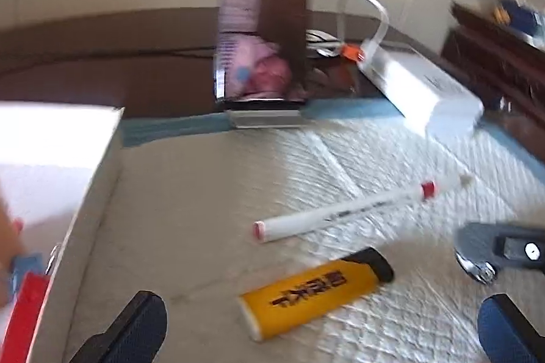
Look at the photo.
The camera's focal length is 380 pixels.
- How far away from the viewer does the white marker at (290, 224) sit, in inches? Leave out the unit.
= 7.9
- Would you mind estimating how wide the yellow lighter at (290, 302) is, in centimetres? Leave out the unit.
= 2.2
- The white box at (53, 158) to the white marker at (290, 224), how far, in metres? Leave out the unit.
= 0.164
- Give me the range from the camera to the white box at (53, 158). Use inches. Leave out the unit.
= 7.9
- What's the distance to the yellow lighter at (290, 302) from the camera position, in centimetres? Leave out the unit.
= 16.0
